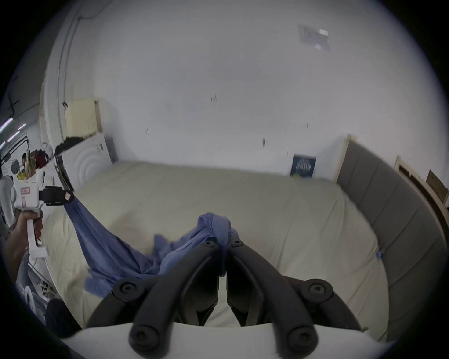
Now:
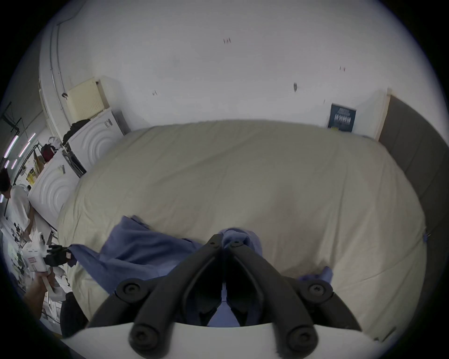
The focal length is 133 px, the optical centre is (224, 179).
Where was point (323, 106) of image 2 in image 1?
[286, 157]
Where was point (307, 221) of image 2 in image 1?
[256, 250]
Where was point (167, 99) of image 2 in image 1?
[156, 139]
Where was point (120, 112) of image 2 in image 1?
[111, 139]
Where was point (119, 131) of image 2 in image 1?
[108, 157]
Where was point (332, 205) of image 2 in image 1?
[277, 239]
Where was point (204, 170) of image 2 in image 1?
[184, 211]
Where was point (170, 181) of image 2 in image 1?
[158, 217]
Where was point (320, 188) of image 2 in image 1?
[269, 227]
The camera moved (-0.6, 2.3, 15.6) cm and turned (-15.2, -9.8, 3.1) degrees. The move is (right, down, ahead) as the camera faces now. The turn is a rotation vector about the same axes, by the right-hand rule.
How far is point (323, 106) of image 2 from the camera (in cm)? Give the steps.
In image 1: (286, 157)
Lens distortion: too large to triangulate
Depth ≈ 53.1 cm
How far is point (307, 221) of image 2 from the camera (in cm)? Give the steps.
In image 1: (256, 250)
Lens distortion: too large to triangulate
Depth ≈ 24.9 cm
